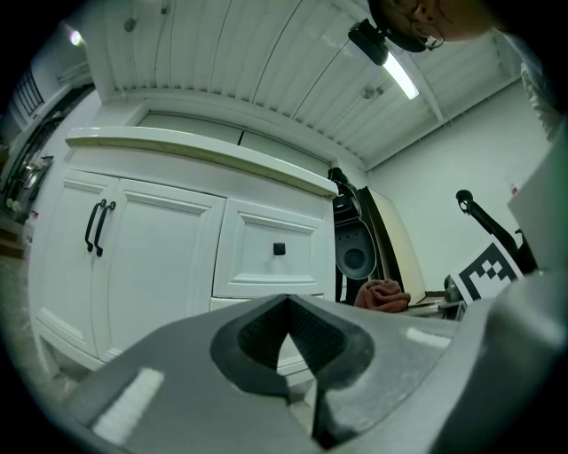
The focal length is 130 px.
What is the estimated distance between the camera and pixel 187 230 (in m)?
0.255

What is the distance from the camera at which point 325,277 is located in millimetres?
375

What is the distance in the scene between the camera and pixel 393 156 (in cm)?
211.9

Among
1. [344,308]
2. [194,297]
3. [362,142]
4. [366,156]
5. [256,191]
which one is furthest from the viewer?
[366,156]

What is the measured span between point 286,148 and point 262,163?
2173mm

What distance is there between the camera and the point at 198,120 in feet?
5.132

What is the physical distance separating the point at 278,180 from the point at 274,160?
0.058 m

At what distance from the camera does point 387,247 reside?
1464 millimetres

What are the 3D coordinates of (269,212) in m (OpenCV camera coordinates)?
(-0.039, -0.039, 0.341)

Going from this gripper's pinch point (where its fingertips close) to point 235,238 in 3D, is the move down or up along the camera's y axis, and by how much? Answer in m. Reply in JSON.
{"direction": "up", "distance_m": 0.027}

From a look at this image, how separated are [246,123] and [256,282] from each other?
2438 mm

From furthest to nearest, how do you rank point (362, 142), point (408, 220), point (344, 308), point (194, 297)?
point (362, 142) > point (408, 220) > point (194, 297) > point (344, 308)

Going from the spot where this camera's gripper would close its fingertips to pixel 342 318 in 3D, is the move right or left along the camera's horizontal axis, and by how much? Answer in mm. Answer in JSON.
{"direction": "right", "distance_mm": 25}

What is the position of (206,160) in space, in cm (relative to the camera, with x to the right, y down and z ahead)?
(-20.8, -17.9, 30.4)

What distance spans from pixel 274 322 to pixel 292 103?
259.6cm

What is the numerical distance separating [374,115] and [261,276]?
2832 millimetres

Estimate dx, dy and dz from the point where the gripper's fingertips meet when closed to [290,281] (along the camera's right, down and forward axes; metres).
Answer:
(0.007, 0.085, 0.215)

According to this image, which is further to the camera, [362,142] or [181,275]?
[362,142]

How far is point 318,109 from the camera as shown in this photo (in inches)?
67.93

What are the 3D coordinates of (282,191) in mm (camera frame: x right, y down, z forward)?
(-6, -105, 389)

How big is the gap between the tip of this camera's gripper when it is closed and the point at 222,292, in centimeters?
21.5

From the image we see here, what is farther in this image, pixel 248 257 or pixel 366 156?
pixel 366 156

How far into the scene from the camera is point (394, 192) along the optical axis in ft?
6.900

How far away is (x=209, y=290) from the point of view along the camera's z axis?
9.52 inches

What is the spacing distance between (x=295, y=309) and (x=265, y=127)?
8.197 ft

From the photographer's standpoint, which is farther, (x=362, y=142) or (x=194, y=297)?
(x=362, y=142)

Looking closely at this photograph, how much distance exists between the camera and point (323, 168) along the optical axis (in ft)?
7.884
